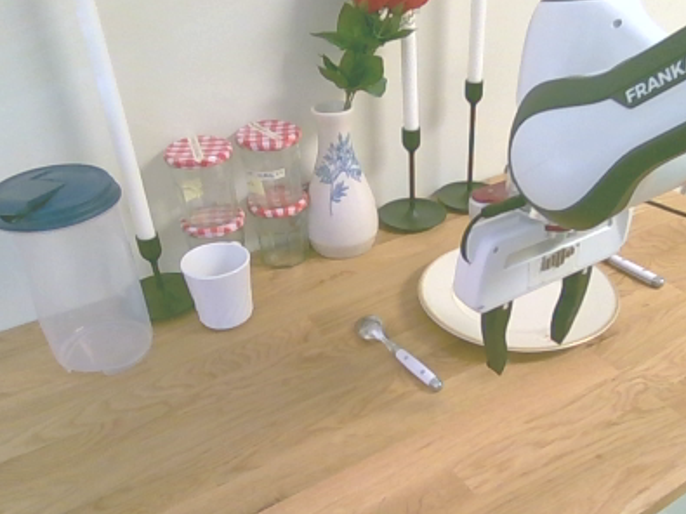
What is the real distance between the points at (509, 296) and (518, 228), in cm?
6.8
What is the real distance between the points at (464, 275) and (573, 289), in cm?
15.1
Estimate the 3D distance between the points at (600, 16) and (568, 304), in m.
0.29
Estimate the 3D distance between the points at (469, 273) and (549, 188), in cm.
15.8
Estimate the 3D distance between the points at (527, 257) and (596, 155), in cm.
19.9
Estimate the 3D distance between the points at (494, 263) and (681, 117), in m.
0.23
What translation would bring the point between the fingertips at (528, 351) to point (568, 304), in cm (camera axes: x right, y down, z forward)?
3.8, -4.9, -1.5
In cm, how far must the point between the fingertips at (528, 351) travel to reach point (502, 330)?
7.7
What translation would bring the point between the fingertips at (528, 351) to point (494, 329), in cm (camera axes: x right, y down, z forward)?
-4.5, -2.4, -6.0
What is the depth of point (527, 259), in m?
0.61
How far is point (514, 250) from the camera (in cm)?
59.6
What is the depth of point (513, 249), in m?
0.59
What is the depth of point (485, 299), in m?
0.60
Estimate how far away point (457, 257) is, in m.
0.60
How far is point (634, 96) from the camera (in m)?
0.39
